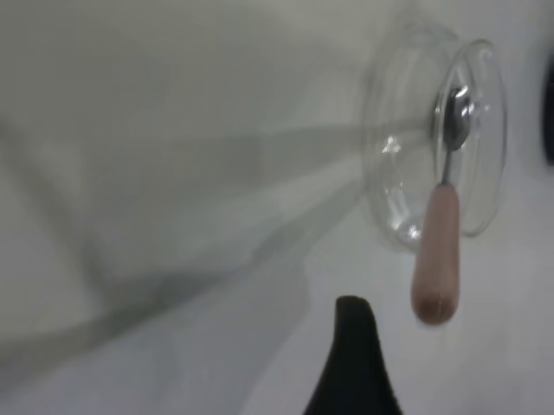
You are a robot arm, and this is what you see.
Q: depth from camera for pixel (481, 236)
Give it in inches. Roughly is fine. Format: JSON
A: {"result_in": 12}
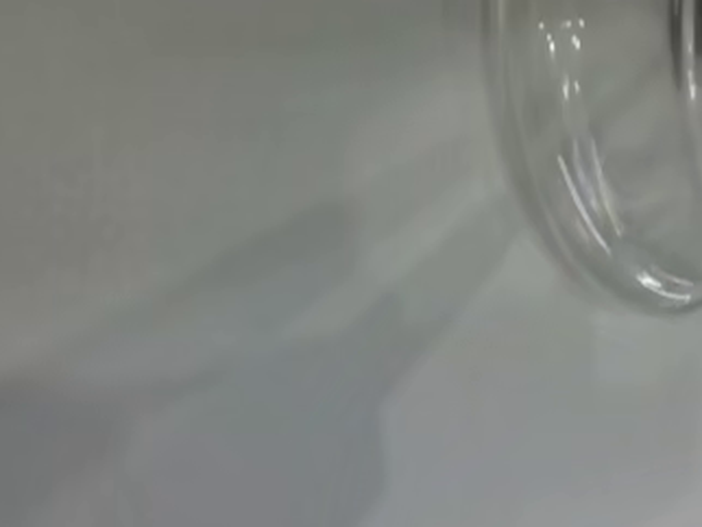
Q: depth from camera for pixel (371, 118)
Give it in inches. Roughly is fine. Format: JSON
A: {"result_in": 6}
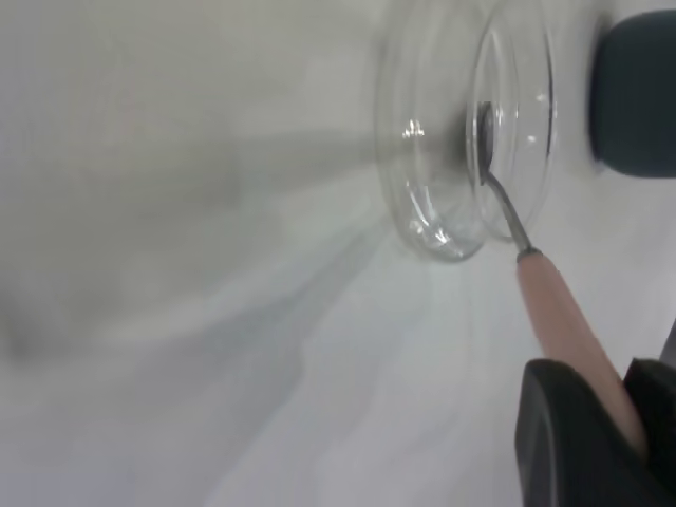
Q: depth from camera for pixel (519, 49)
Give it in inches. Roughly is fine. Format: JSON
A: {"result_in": 10}
